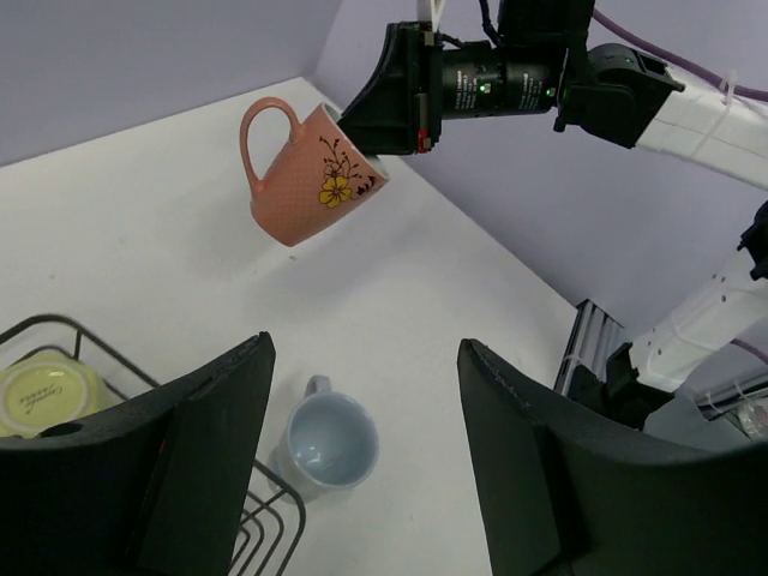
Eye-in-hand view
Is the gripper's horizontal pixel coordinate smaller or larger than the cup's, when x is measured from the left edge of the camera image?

larger

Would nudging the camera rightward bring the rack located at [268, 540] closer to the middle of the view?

no

